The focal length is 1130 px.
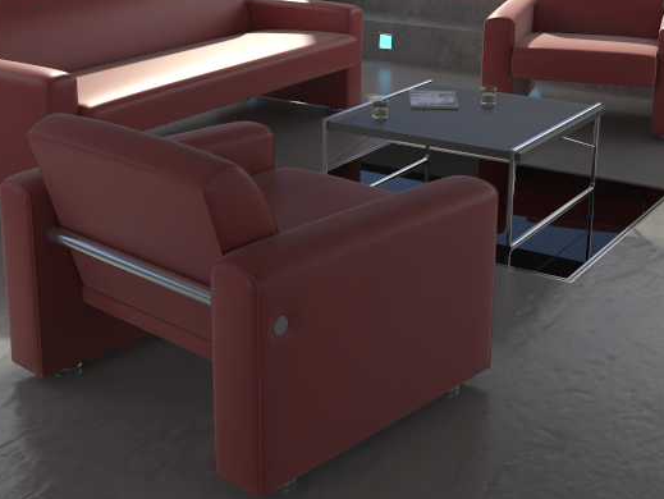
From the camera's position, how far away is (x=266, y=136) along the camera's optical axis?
406 centimetres

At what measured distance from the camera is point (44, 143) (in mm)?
3260

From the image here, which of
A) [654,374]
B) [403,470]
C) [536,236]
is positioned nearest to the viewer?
[403,470]

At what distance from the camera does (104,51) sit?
6.07 metres

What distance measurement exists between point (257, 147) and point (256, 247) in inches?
47.5

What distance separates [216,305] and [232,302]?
0.07 m

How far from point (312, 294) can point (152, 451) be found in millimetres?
742

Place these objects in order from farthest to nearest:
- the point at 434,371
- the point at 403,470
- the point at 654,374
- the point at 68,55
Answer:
1. the point at 68,55
2. the point at 654,374
3. the point at 434,371
4. the point at 403,470

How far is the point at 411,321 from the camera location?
3252mm

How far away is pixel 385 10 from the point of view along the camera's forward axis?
8877 mm

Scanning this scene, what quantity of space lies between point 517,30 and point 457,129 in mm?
1794

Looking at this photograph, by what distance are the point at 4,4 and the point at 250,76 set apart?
4.19 feet

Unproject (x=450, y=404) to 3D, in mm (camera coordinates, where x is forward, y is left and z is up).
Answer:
(3530, -366, -474)

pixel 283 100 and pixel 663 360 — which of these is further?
pixel 283 100

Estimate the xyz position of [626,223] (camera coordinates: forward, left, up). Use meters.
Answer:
(5.11, -1.33, 0.12)

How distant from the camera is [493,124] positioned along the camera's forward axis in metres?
5.08

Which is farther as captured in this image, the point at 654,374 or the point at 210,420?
the point at 654,374

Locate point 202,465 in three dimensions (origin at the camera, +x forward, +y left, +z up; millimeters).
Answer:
(3207, 357, -593)

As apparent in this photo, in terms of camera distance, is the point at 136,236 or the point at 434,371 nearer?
the point at 136,236

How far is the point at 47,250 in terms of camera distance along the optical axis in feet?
11.4

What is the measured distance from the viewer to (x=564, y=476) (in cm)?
315

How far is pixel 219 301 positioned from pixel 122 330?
102 cm

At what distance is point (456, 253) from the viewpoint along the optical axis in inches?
131
